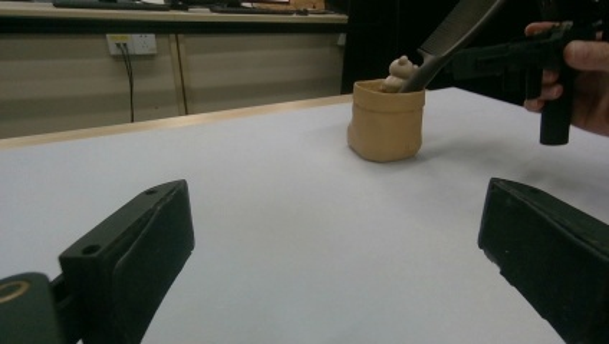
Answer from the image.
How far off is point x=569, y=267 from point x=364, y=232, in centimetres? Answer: Estimated: 17.9 centimetres.
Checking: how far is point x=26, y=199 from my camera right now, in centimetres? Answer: Somewhere near 25.4 centimetres.
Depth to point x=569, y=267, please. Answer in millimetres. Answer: Somewhere near 64 millimetres.
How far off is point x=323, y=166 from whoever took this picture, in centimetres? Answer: It's 33.1 centimetres away.
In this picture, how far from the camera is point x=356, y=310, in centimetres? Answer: Roughly 18.0 centimetres from the viewpoint.
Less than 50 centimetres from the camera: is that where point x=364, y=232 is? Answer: Yes
